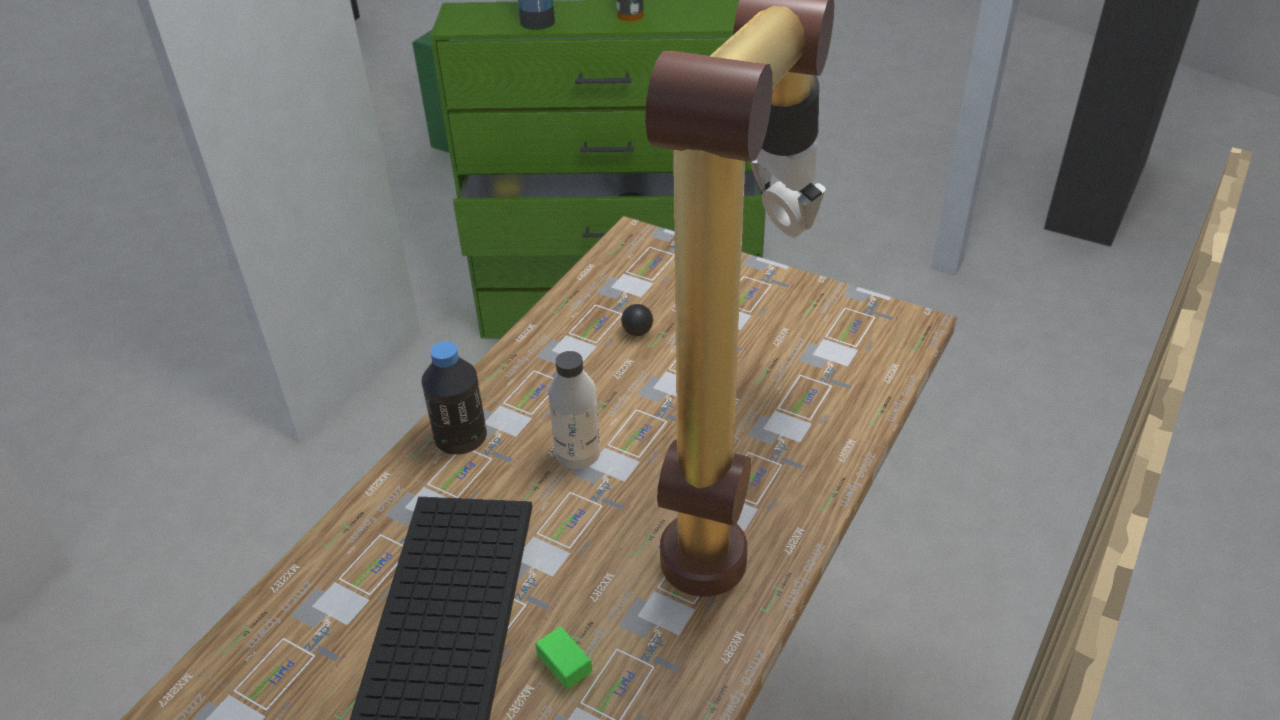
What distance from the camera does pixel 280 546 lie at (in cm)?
238.1

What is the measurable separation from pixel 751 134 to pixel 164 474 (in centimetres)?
219.7

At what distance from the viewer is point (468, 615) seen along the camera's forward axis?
1.094 m

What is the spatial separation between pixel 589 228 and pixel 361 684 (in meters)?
1.604

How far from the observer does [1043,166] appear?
344.2 centimetres

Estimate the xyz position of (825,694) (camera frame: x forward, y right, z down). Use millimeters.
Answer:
(2074, 356, 643)

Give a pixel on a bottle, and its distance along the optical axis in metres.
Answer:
[453,401], 1.227 metres

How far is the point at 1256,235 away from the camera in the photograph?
3.135 metres

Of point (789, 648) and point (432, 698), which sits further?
point (789, 648)

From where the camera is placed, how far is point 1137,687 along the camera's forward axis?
2066mm

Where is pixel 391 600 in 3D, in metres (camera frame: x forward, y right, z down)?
(1.114, -0.256, 0.248)

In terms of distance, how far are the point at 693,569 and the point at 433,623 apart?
0.881ft

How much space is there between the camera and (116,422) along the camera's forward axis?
8.818 feet

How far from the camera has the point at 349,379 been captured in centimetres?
270.0

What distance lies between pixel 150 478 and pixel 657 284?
1608 millimetres

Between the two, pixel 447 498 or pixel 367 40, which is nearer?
pixel 447 498

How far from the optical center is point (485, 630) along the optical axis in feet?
3.543

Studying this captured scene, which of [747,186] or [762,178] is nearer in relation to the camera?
[762,178]
